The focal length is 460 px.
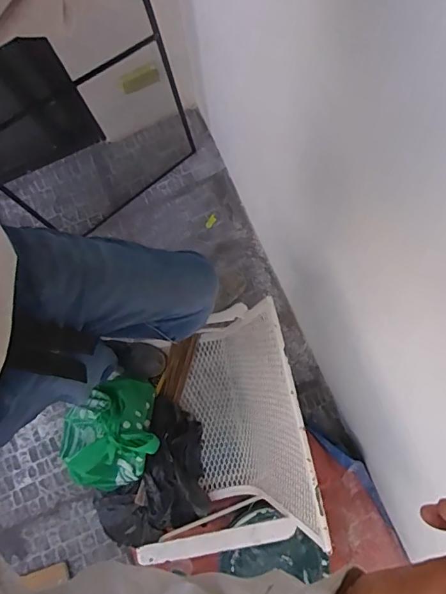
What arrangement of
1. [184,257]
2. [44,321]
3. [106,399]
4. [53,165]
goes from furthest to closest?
[53,165] → [106,399] → [184,257] → [44,321]

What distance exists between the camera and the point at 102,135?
69.55 inches

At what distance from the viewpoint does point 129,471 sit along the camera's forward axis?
122.4cm

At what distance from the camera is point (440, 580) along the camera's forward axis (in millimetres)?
194

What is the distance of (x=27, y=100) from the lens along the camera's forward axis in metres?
1.34

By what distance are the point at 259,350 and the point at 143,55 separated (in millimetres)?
964

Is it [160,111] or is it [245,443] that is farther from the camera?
[160,111]

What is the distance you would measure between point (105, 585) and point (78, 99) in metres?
1.46

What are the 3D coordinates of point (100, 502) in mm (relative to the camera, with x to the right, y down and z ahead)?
(-346, 582, 1288)

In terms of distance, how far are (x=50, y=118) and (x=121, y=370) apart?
0.85 m

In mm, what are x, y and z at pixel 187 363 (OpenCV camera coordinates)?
(-107, 199, 1372)

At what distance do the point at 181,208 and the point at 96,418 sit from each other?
878 millimetres

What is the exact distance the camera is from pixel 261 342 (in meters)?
1.19

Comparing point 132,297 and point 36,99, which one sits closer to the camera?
point 132,297

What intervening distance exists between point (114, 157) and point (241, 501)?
1312mm

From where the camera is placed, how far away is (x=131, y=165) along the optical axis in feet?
5.81

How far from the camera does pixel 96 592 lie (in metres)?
0.30

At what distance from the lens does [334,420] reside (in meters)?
1.60

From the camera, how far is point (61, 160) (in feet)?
5.86

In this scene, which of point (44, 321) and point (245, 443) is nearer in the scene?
point (44, 321)

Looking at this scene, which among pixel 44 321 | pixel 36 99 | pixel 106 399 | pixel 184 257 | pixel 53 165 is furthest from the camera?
pixel 53 165

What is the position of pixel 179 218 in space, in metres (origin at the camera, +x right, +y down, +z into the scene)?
(-0.167, -0.299, 1.741)

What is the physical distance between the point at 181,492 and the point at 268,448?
28.2 centimetres
